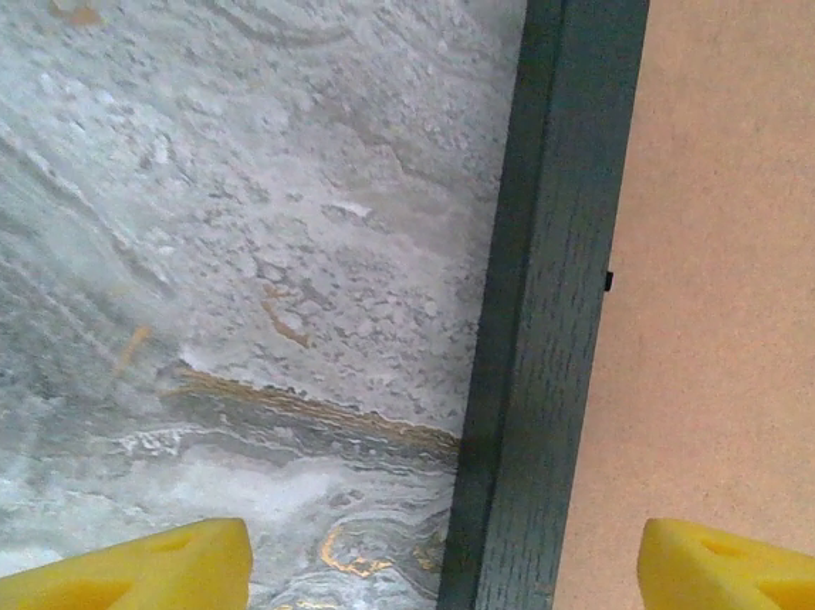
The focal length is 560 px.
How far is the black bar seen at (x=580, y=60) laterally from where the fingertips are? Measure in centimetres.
2.8 centimeters right.
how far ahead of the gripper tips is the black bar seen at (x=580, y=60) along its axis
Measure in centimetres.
6.0 centimeters.
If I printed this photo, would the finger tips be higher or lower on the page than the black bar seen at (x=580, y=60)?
Lower.
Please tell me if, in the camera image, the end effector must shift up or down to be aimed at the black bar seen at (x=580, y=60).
Up.
